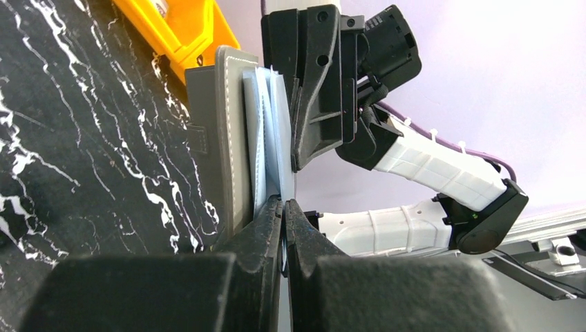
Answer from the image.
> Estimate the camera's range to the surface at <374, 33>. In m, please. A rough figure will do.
about 0.28 meters
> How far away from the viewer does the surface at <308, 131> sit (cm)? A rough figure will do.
about 19 centimeters
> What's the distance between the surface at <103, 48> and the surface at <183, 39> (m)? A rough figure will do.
about 0.14 meters
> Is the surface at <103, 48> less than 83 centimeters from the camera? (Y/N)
Y
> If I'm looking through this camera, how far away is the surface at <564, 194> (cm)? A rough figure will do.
about 69 centimeters
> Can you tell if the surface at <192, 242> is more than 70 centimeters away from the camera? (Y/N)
N
